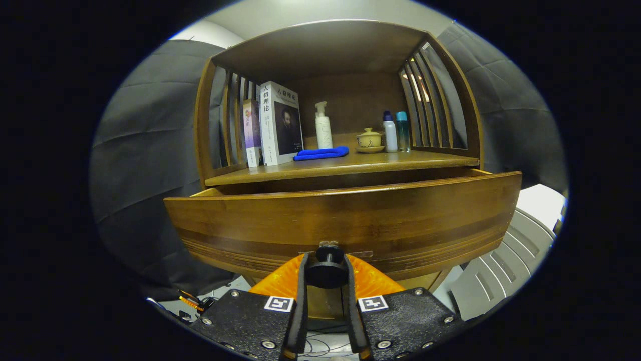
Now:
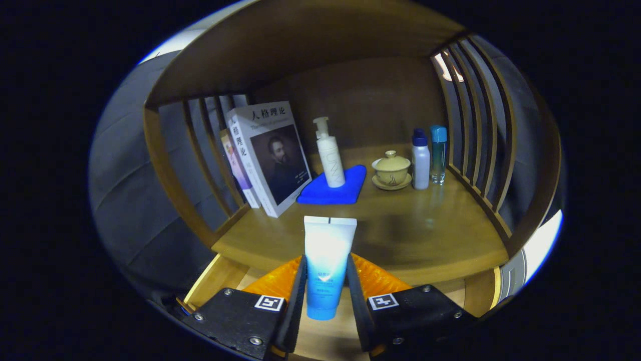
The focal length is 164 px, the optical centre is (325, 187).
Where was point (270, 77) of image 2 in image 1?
[286, 77]
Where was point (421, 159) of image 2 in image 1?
[390, 129]
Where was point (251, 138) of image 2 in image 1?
[275, 102]
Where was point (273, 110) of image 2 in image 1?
[289, 94]
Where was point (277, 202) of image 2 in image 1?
[280, 154]
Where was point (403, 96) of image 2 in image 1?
[377, 99]
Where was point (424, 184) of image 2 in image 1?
[394, 147]
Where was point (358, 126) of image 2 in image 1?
[343, 117]
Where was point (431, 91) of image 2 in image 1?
[398, 96]
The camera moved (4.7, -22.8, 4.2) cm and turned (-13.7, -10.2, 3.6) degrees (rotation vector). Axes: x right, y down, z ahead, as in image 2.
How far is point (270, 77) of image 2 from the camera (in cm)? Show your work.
In image 1: (286, 77)
Lens distortion: too large to triangulate
Depth by eye: about 33.2 cm
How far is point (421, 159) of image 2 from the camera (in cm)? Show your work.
In image 1: (390, 129)
Lens distortion: too large to triangulate
Depth by eye: about 27.5 cm
